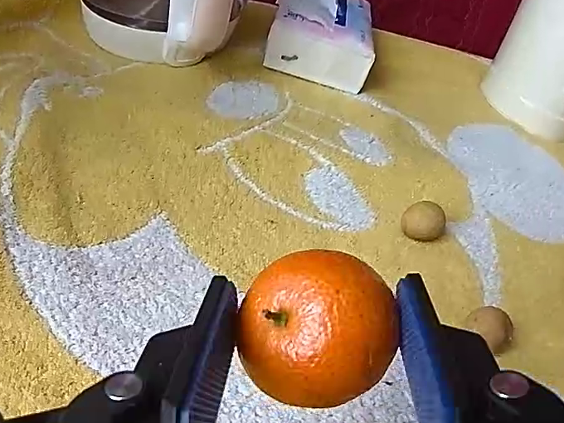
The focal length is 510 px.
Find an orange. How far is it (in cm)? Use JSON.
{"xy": [318, 328], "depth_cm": 10.3}
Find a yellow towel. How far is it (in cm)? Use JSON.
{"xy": [19, 200], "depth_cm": 24.4}
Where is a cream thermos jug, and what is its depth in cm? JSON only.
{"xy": [562, 51], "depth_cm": 46.1}
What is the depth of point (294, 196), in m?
0.322
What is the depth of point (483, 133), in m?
0.463
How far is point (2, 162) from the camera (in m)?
0.257
